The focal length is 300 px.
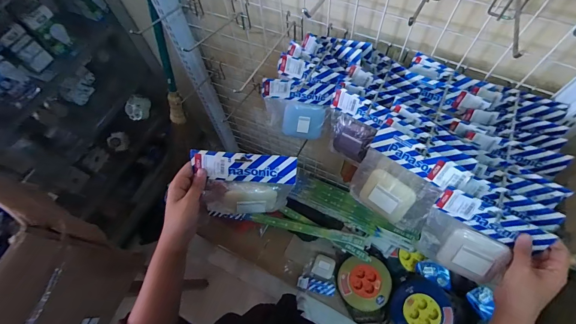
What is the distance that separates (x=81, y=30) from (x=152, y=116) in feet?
1.55

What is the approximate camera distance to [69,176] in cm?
115.8

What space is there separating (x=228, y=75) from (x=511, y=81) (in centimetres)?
74.1

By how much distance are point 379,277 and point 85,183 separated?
1.26 meters

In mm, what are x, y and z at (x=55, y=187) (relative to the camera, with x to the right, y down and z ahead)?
(-896, 99, 1140)

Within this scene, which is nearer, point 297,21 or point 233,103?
point 297,21

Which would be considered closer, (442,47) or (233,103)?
(442,47)

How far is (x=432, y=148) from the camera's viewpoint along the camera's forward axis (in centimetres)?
44.7

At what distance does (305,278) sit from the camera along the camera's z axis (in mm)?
1233

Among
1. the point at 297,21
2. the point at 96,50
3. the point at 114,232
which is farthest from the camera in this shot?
the point at 114,232

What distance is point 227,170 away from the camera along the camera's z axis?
0.42m

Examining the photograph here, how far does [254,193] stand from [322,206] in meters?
0.83

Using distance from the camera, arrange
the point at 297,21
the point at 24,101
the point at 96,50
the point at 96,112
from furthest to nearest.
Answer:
1. the point at 96,112
2. the point at 96,50
3. the point at 24,101
4. the point at 297,21

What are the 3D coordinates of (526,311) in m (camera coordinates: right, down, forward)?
(0.300, 0.188, 0.371)

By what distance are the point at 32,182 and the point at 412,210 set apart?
1512 millimetres

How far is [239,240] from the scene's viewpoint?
1344 millimetres

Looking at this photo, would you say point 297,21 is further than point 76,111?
No

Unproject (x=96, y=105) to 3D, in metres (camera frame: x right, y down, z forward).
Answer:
(-0.776, -0.228, 1.193)

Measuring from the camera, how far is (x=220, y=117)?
3.983 ft

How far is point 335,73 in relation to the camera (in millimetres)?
563

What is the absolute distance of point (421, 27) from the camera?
0.55 m

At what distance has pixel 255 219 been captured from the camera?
1.26 m

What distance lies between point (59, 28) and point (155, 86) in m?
0.44
